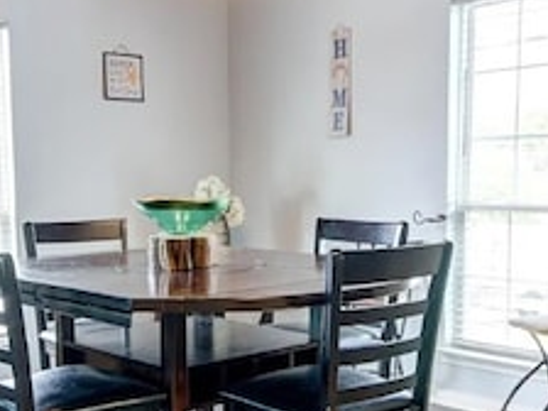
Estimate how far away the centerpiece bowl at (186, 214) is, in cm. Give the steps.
Opposite edges: (140, 211), (224, 211)
Real size ≈ 26.3 cm
Size in pixels = 224 − 140 = 84 px
Focal length ≈ 780 px
Distance from the camera = focal length × real size / size in pixels = 780 × 26.3 / 84 = 244.2 cm
